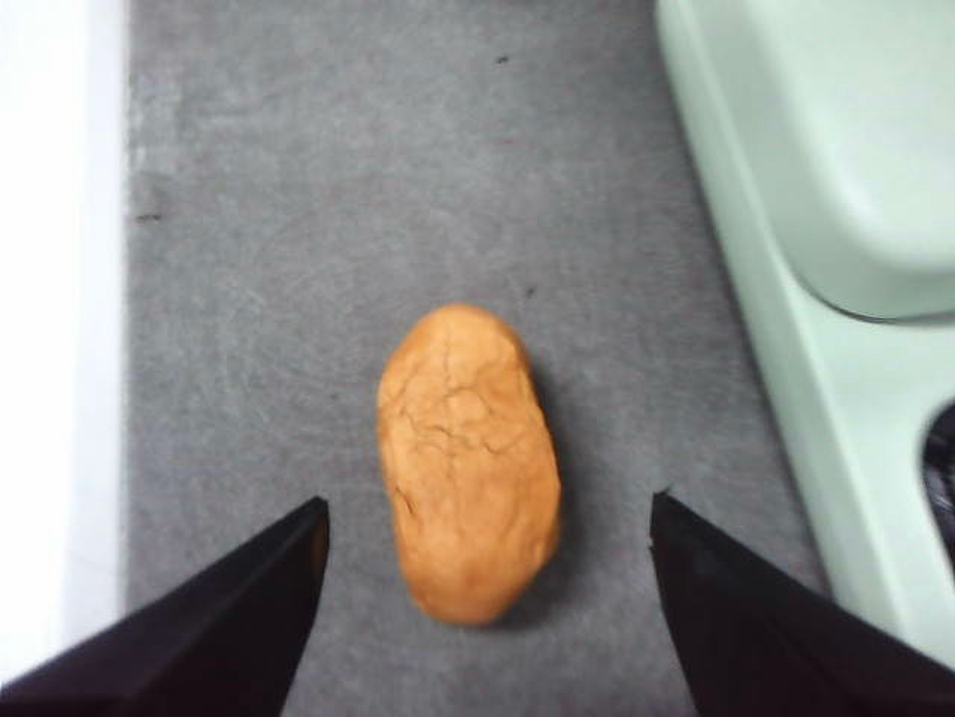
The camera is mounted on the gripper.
Straight-line range from the fingertips to the potato: 60 mm.
